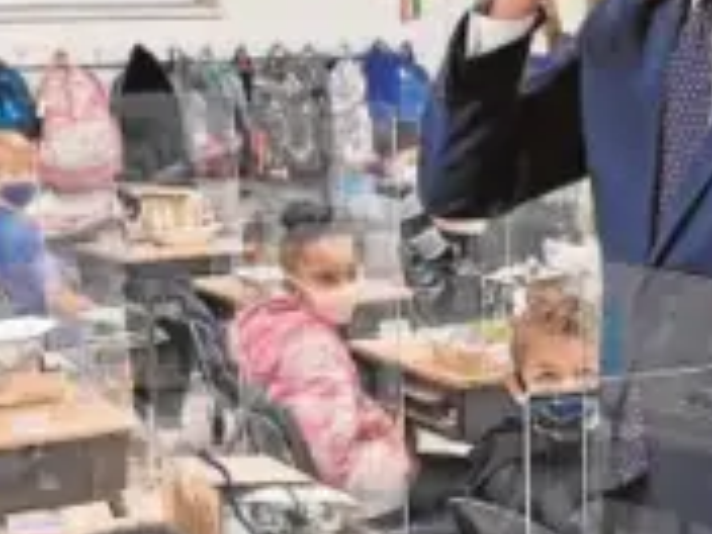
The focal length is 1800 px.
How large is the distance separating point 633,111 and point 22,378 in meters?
2.89

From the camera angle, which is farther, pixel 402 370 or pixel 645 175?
pixel 402 370

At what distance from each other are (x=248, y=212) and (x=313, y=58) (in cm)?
143

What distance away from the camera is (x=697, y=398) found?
185 centimetres

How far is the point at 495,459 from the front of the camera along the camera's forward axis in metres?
3.87

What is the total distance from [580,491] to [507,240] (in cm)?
380

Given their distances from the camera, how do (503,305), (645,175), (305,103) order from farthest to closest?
(305,103) → (503,305) → (645,175)

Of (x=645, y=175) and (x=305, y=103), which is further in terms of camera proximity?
(x=305, y=103)

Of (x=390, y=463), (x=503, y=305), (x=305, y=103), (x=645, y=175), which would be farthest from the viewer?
(x=305, y=103)

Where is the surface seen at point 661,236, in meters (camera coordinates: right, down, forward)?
(0.31, -0.03, 1.84)

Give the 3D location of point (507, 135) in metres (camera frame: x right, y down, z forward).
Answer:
(0.17, -0.15, 2.00)

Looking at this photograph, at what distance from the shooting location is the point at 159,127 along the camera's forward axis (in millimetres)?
8411

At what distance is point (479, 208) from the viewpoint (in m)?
2.03

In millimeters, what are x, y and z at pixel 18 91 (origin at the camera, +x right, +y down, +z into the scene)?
(-1457, -771, 8281)

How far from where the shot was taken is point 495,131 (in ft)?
6.53

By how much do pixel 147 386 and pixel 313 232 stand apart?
2.16 ft

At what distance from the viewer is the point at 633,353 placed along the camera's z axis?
199 cm

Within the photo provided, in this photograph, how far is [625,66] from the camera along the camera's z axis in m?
1.89

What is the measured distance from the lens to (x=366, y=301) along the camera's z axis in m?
5.57

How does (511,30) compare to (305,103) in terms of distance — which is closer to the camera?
(511,30)

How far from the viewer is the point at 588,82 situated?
76.3 inches

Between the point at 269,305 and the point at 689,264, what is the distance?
285 cm

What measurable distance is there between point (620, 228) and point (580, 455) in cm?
39
